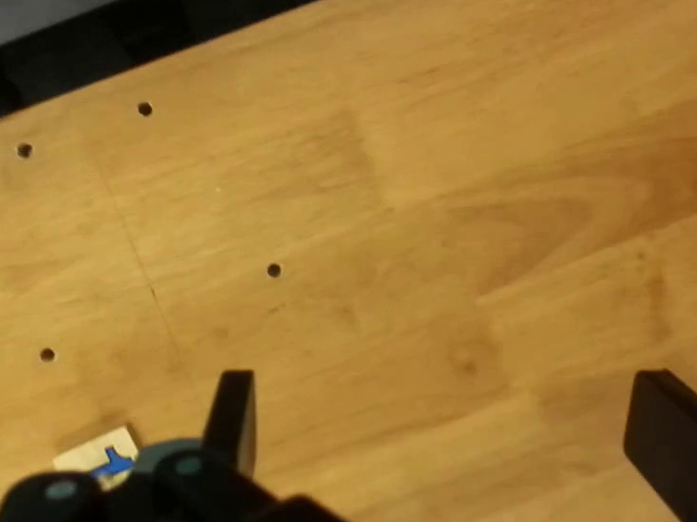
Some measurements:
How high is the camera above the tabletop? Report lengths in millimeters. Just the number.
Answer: 463
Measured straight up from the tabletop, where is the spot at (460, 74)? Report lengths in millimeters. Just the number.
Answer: 0
